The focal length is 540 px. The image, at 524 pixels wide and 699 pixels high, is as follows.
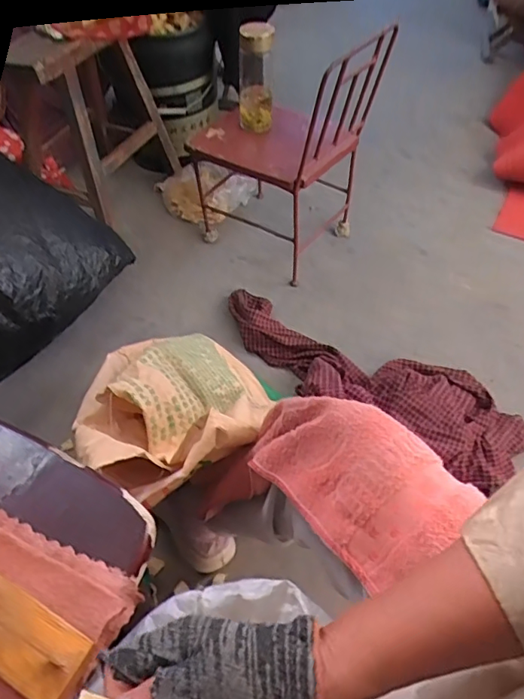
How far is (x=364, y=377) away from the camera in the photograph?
1013 millimetres

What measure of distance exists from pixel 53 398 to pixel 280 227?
0.768 metres

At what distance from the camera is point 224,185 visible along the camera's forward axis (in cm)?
138.3

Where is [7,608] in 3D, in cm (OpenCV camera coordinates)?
(-17.6, 17.9, 37.0)

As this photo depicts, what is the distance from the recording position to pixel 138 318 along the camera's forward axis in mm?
1192

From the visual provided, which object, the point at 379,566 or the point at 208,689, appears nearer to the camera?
the point at 208,689

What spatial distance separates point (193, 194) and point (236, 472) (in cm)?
96.6

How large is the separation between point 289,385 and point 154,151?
32.40 inches

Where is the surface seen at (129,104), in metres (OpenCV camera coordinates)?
(-0.335, -0.622, 1.361)

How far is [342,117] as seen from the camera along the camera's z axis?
1063mm

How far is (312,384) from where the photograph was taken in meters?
0.948

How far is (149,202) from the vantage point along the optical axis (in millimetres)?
1412

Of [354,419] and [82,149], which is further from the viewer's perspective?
[82,149]

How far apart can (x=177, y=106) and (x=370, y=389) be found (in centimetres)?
92.6

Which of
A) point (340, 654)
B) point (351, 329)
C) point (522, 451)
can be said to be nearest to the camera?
point (340, 654)

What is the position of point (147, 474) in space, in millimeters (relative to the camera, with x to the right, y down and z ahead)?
(-145, 159, 678)

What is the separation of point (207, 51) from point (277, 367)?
0.902 m

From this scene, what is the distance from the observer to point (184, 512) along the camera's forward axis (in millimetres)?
807

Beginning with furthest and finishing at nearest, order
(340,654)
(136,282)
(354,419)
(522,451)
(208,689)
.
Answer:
(136,282) > (522,451) > (354,419) > (340,654) > (208,689)

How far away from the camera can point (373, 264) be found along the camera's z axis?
1.257 metres

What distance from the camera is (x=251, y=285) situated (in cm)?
121.7

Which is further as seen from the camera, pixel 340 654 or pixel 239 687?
pixel 340 654

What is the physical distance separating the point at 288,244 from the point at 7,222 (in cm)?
57.0
